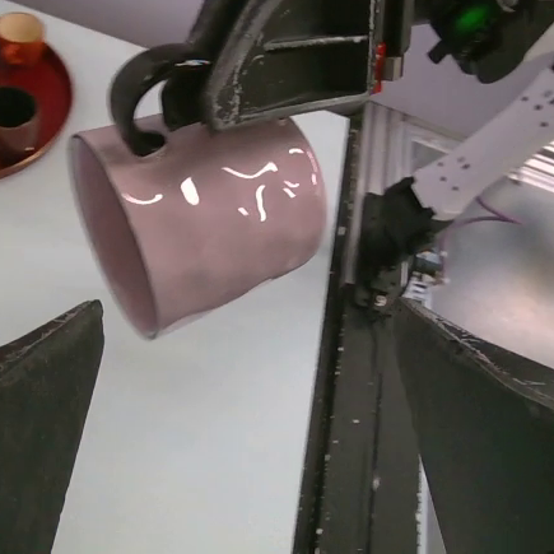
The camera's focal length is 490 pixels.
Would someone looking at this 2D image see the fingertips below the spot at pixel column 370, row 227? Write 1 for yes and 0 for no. 1
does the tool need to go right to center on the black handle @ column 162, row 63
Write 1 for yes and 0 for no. 0
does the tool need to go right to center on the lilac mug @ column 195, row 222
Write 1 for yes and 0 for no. 0
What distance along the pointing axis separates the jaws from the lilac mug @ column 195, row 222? 1.2 in
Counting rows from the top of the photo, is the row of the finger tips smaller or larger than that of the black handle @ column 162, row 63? larger
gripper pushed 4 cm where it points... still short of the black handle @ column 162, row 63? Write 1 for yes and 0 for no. 1
